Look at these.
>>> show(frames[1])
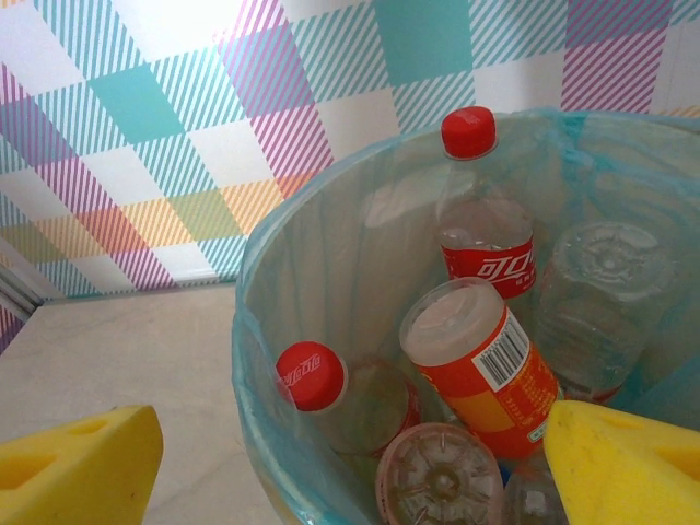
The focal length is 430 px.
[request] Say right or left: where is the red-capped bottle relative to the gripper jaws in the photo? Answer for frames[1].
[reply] Right
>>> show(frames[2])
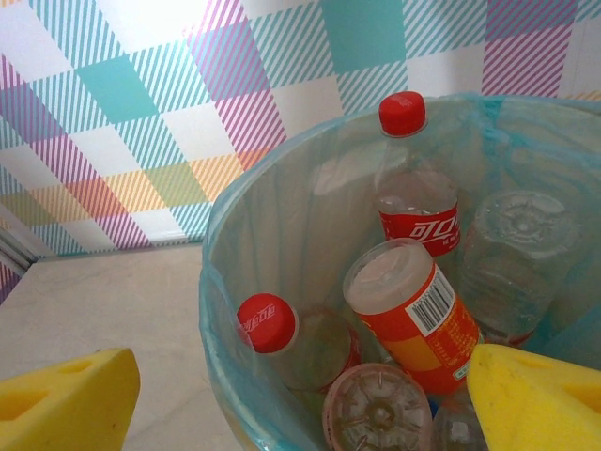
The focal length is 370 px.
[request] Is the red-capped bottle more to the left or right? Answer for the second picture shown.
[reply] Right
